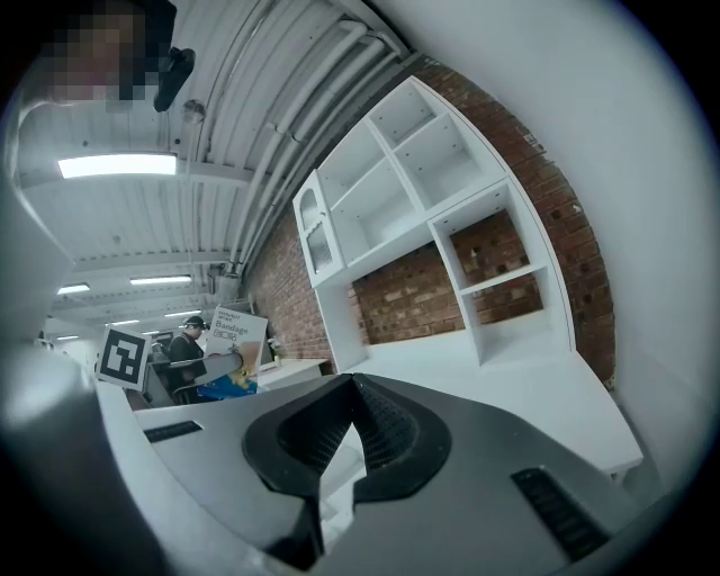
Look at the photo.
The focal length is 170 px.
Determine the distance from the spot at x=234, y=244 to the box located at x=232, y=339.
approx 8.2 feet
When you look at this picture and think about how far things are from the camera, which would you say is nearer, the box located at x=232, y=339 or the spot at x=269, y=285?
The box located at x=232, y=339 is the nearer one.
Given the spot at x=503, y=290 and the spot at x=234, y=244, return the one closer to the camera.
The spot at x=503, y=290 is closest.
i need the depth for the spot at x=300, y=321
Maybe 5.6 feet.
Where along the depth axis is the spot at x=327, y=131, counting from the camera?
About 3.9 feet from the camera.
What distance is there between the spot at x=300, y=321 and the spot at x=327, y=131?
It's about 6.1 feet.
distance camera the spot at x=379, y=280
Around 3.3 feet.
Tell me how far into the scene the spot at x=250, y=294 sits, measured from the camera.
Somewhere near 9.7 feet.
